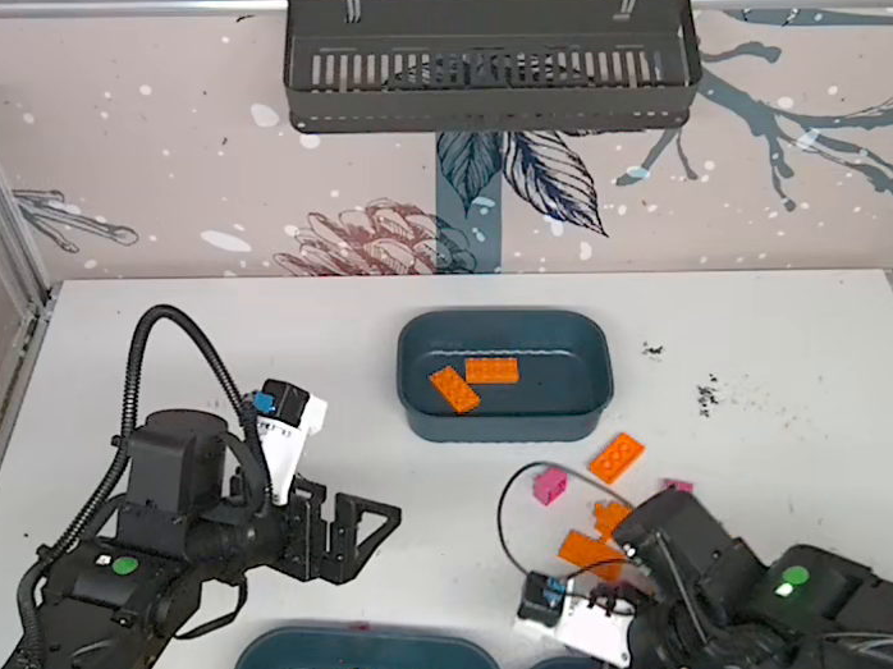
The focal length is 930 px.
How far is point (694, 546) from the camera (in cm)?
63.8
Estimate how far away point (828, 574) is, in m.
0.590
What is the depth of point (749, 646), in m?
0.587
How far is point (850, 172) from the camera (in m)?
1.173
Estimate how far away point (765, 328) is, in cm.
122.5
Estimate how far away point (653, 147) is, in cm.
115.5
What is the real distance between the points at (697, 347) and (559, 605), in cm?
58.7
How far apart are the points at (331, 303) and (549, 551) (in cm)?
46.6
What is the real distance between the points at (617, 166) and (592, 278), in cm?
17.0
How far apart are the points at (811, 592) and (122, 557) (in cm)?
43.7
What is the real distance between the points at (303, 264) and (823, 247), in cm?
70.6
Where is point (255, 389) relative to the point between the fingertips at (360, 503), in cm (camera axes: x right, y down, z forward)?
-7.5, -10.1, -8.4
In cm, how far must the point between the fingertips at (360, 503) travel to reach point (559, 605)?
20.0
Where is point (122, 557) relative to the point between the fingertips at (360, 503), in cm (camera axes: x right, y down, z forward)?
-13.7, 0.3, -20.7
